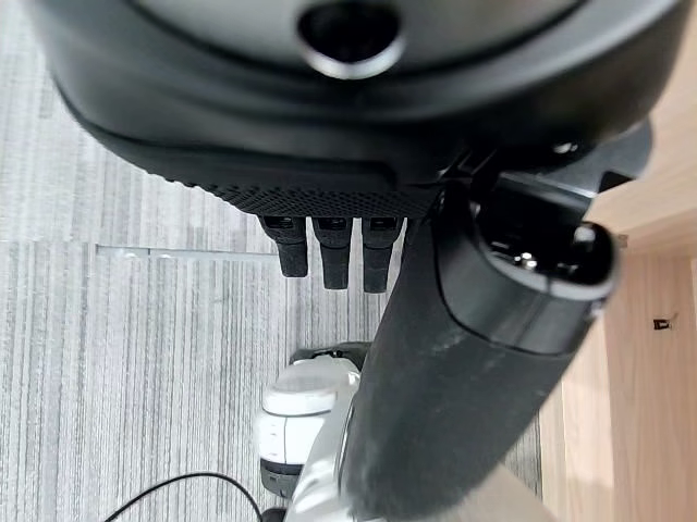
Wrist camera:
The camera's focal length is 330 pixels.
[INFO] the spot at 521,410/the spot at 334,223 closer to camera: spot at 521,410
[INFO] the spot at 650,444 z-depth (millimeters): 627
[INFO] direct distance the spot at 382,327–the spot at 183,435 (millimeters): 613
